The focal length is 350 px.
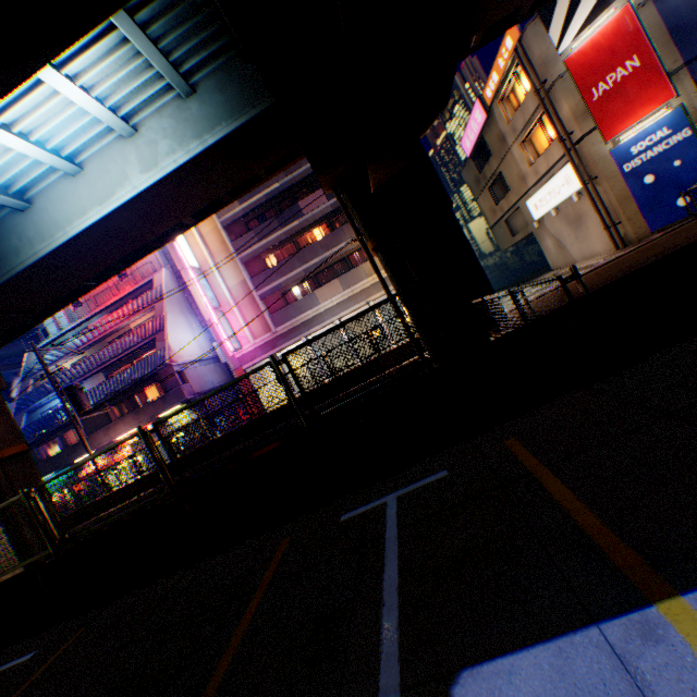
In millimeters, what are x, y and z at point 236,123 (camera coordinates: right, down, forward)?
(-2658, -5354, 8297)

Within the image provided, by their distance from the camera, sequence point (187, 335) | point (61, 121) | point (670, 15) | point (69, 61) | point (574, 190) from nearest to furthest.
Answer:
point (69, 61), point (61, 121), point (670, 15), point (574, 190), point (187, 335)

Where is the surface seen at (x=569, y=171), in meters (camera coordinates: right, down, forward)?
(11.74, -9.42, 18.55)

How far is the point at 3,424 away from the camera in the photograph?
16344 millimetres

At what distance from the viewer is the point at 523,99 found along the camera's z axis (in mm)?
19734

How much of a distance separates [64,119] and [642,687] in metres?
11.7

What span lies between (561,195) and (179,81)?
20.5m

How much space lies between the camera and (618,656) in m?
1.57

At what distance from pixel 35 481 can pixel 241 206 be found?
821 inches

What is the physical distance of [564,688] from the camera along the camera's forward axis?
5.11ft

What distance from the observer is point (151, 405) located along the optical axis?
27766 mm

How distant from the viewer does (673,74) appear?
14.1 meters

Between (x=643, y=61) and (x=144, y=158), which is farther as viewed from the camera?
(x=643, y=61)

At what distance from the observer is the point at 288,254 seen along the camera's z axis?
2786 cm

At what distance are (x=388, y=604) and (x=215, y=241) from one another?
93.8ft

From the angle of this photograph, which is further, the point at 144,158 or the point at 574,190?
the point at 574,190

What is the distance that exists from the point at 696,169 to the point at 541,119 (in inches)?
332

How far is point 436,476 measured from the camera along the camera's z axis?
13.3 feet

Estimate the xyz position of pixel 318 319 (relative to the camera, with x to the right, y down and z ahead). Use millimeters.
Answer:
(-2273, -2191, 26453)

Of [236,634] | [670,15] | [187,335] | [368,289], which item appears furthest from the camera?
[187,335]

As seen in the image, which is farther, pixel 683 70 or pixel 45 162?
pixel 683 70

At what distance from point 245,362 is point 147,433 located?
22.4m

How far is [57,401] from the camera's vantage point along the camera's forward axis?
32438 mm
